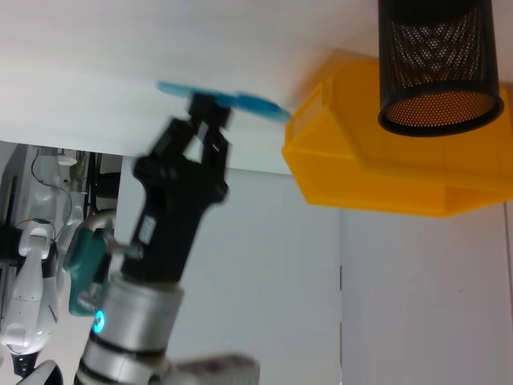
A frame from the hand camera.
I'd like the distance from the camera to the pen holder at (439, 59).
Roughly 323 mm

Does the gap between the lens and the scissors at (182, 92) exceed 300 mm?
Yes

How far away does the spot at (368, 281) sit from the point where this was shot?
Roughly 793 mm

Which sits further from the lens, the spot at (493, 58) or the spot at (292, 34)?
The spot at (292, 34)

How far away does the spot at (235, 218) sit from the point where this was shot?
Roughly 860 mm

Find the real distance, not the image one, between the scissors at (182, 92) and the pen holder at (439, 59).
Roughly 319 mm

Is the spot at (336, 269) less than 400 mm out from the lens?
No

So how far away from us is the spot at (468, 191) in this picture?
Roughly 565 mm

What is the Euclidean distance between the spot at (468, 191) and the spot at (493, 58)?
Roughly 265 mm

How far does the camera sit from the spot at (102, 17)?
Roughly 428 mm

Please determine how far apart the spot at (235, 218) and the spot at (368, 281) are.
Roughly 249 mm

